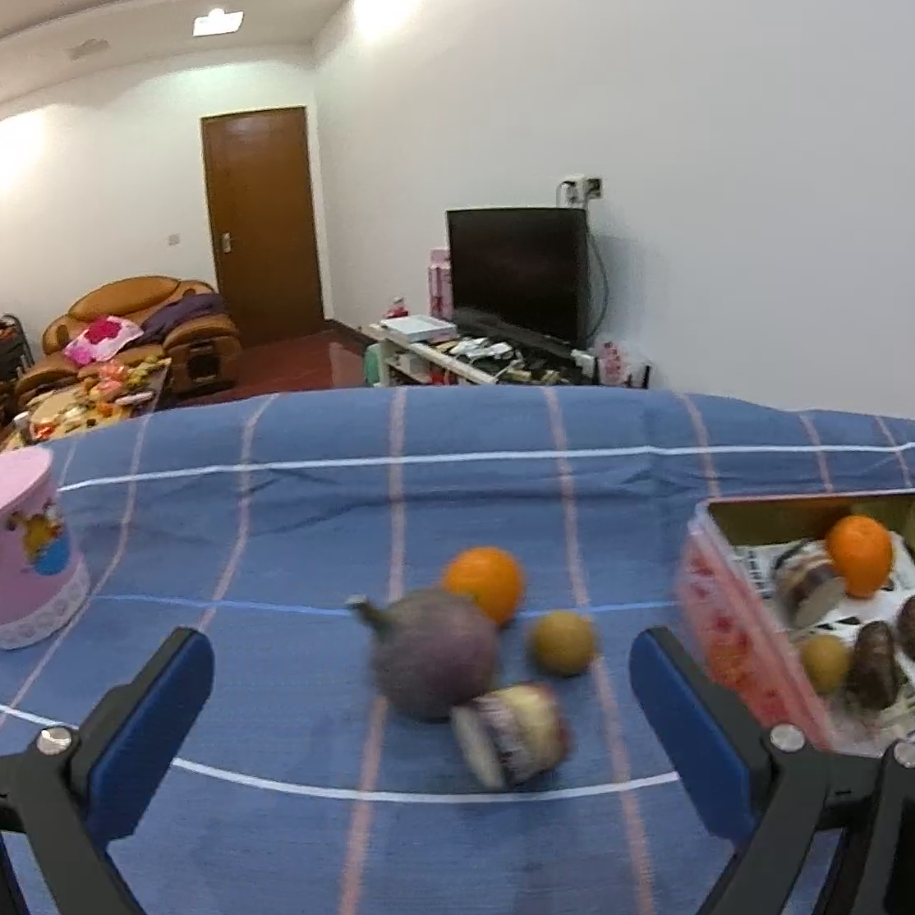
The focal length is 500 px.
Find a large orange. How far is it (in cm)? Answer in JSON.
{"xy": [485, 574], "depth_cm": 20.9}
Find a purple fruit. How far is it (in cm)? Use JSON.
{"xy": [435, 645], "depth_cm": 16.1}
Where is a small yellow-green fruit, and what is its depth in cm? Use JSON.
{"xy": [563, 641], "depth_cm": 18.6}
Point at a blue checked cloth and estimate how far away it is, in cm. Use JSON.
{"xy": [321, 845], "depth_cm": 13.3}
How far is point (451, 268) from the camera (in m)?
1.977
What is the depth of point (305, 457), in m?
0.285
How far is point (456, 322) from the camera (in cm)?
205.7
